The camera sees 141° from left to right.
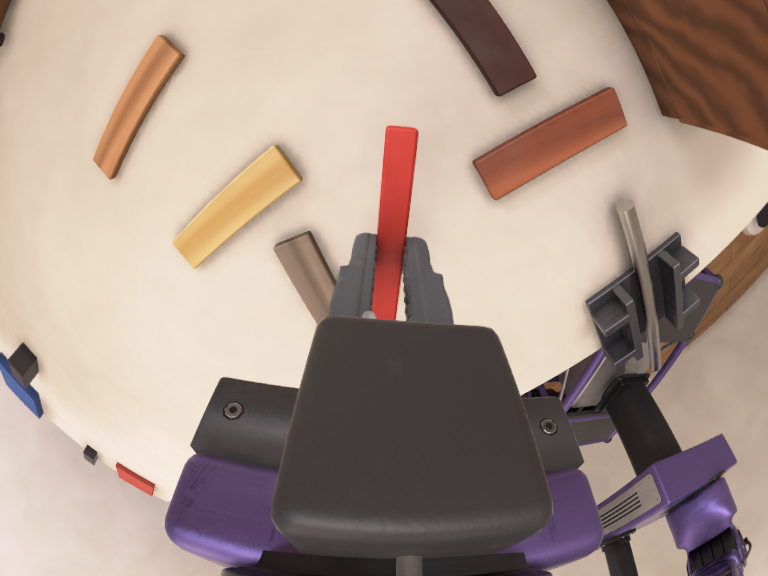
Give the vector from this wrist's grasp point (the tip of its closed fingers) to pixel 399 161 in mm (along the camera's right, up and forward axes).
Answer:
(4, 37, -32)

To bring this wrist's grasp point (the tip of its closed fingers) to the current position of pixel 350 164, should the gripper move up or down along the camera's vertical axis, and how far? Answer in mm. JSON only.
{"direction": "up", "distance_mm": 70}

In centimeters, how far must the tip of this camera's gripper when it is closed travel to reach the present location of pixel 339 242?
9.5

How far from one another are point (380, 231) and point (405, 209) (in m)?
0.02

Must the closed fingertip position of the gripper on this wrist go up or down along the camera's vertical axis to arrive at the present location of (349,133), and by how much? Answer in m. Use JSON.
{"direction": "up", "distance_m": 0.090}

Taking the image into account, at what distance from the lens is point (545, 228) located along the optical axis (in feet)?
0.79

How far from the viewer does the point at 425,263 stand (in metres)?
0.14

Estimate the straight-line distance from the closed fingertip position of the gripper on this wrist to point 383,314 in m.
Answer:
0.04

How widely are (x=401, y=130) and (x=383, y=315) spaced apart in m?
0.10

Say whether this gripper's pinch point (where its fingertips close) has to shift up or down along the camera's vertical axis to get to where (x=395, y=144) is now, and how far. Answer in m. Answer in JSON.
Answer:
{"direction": "up", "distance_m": 0.044}

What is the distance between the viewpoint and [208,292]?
283mm

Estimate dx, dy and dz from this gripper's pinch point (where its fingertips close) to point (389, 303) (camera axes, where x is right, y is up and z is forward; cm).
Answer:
(0.0, -3.0, 1.1)

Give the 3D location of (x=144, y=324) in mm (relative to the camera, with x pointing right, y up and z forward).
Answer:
(-302, -46, 313)

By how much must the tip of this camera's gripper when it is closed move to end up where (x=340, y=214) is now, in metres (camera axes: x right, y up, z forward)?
(-0.037, 0.037, 0.072)

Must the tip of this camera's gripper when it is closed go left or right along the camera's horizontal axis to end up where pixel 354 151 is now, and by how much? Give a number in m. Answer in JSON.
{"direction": "left", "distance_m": 0.025}

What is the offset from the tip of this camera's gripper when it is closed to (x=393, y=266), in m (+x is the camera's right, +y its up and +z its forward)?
(0.002, -0.010, -0.002)

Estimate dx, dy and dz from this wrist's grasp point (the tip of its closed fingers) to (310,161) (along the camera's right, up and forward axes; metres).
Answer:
(-0.058, 0.073, 0.049)

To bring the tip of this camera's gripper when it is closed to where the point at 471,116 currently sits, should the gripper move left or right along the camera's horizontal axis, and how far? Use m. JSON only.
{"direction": "right", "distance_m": 0.059}

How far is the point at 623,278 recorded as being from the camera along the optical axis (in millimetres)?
255
